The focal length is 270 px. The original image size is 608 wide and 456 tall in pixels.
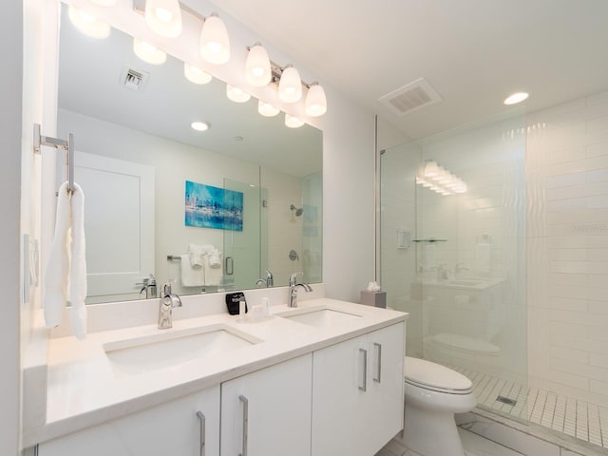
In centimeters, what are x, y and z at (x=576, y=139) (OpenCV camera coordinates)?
(215, -70, 216)

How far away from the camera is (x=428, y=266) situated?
2447mm

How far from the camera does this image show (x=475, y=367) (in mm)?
2092

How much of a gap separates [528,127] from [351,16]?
6.51 feet

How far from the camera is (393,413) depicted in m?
1.34

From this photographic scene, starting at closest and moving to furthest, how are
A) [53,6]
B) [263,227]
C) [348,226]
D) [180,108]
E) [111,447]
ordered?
1. [111,447]
2. [53,6]
3. [180,108]
4. [263,227]
5. [348,226]

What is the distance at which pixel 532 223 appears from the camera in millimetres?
2295

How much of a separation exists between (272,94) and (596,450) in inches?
106

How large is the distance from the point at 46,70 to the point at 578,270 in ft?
10.8

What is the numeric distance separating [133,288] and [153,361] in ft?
0.96

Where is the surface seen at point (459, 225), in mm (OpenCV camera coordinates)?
(1297, -20, 2285)

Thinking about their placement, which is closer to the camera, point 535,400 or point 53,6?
point 53,6

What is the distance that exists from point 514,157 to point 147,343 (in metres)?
2.48

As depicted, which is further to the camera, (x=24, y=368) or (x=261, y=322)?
(x=261, y=322)

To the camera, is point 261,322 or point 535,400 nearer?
point 261,322

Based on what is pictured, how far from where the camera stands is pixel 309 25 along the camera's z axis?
1426 mm

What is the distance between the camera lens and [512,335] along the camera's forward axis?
1.99 m

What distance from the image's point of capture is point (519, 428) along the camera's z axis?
168cm

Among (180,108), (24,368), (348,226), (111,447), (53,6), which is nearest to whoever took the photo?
(24,368)

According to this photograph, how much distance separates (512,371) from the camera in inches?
77.0

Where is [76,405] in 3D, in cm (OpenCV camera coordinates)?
(-44, 35, 53)

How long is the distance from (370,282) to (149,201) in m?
1.53

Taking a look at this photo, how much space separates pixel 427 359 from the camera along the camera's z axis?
2.34m
